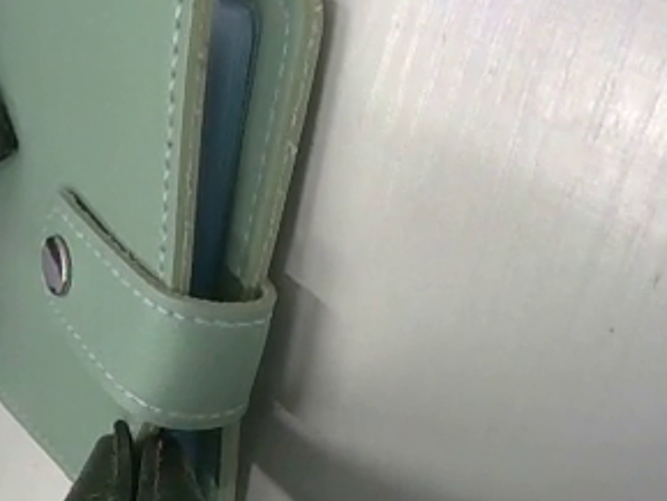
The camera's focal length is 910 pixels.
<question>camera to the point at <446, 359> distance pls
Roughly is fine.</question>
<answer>12 cm.</answer>
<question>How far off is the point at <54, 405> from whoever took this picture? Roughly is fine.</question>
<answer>17 cm.</answer>
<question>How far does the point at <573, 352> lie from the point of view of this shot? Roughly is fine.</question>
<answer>10 cm.</answer>
